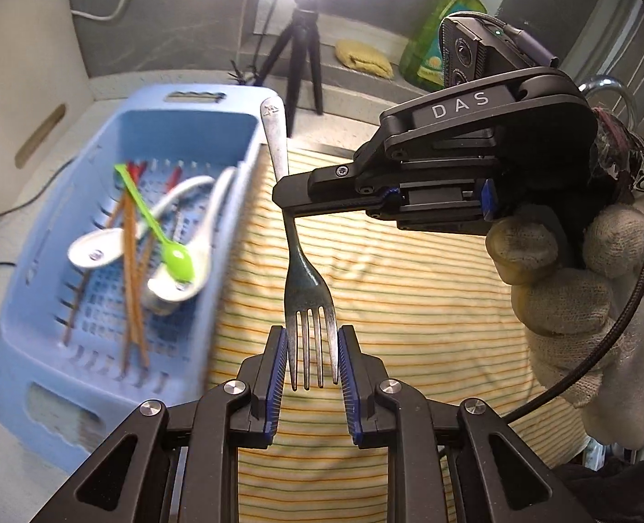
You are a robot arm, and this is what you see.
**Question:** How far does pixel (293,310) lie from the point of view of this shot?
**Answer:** ~12.7 centimeters

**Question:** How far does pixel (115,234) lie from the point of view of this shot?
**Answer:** ~21.2 centimeters

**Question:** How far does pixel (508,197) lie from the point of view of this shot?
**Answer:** ~9.8 centimeters

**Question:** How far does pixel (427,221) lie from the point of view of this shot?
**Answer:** ~14.1 centimeters

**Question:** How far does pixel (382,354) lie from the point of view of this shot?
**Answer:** ~21.6 centimeters

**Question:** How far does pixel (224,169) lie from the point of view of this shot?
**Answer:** ~29.1 centimeters

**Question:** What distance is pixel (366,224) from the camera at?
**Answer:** ~27.6 centimeters

